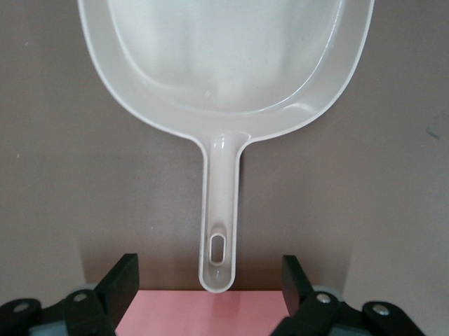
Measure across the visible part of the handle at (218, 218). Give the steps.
True size ~ 13.0 cm
Endpoints: (211, 291), (227, 133)
Size in the image = sqrt((227 - 211)**2 + (291 - 133)**2) = 159 px
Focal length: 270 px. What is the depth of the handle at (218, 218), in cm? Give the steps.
Depth = focal length * true size / size in the image = 270 * 13.0 / 159 = 22.1 cm
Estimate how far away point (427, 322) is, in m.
0.377
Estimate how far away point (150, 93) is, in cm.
25.3
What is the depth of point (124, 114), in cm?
26.6
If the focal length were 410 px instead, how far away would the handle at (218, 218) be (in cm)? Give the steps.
Depth = focal length * true size / size in the image = 410 * 13.0 / 159 = 33.5 cm
